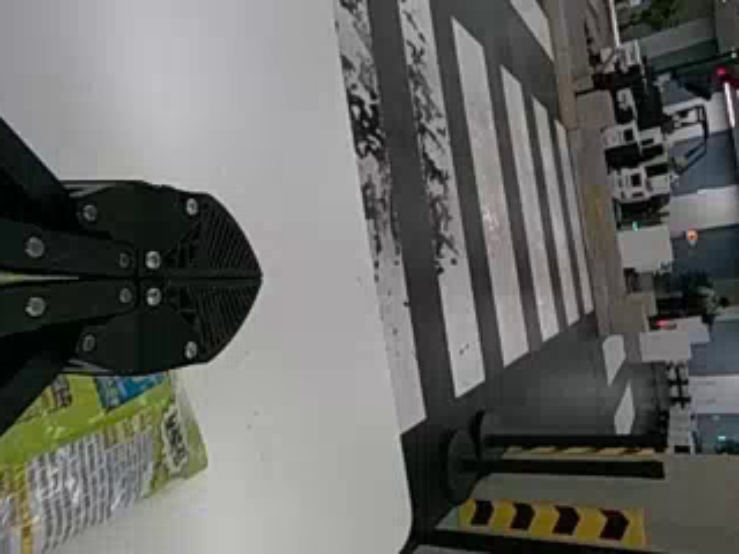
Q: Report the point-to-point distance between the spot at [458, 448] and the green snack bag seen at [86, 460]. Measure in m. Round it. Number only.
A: 2.2
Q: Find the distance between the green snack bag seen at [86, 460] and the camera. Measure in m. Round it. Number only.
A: 0.3
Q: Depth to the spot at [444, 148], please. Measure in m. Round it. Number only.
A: 2.8
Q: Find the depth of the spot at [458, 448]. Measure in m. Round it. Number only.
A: 2.3
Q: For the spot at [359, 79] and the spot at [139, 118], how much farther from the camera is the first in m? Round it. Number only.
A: 1.7
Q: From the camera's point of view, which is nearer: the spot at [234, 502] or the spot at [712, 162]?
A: spot at [234, 502]
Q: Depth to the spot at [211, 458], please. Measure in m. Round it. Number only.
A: 0.4
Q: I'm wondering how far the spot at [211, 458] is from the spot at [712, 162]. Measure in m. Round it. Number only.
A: 14.5
